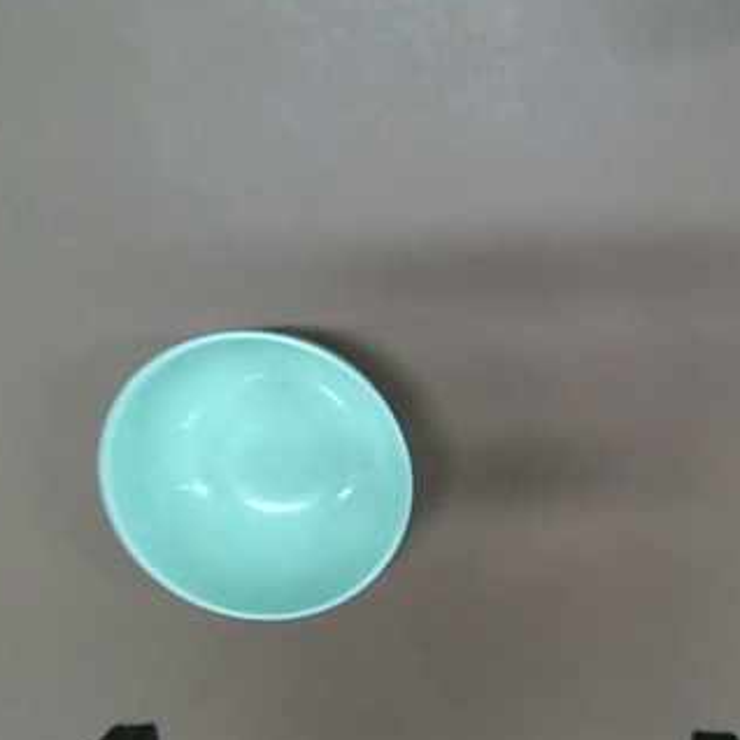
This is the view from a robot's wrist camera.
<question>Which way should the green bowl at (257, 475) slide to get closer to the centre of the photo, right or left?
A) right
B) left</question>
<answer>A</answer>
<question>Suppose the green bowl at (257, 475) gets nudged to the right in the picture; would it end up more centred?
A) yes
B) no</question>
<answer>A</answer>
